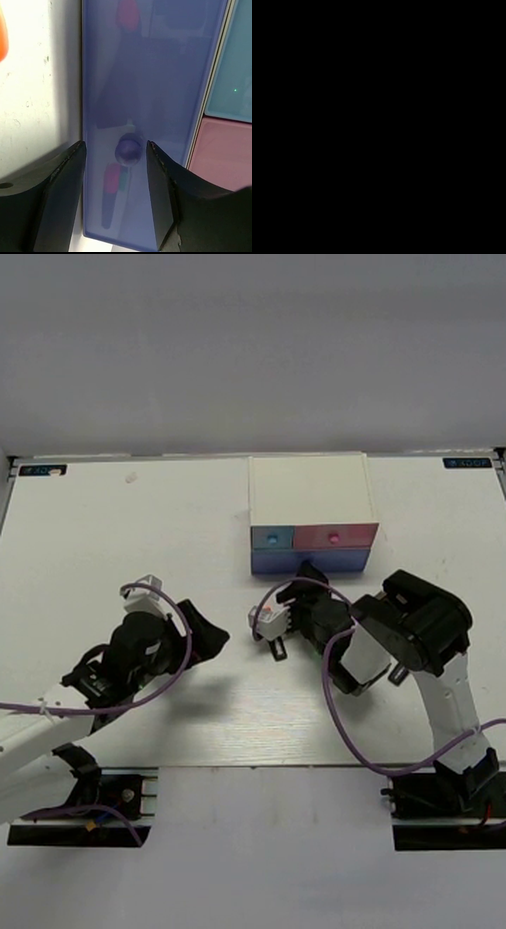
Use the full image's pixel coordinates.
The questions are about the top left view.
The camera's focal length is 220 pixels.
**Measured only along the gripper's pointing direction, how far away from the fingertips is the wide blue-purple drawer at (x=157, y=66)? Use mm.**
25 millimeters

